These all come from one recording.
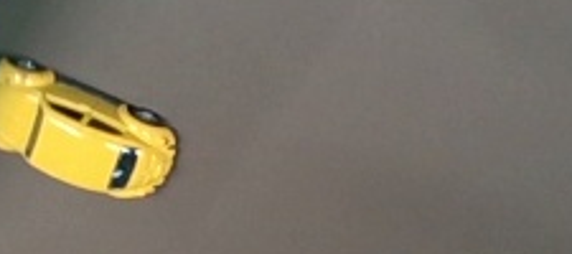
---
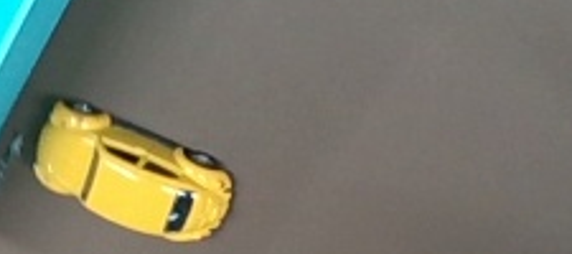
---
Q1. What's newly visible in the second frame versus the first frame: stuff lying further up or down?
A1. up

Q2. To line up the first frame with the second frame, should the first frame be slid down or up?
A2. down

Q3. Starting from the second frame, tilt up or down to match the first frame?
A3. down

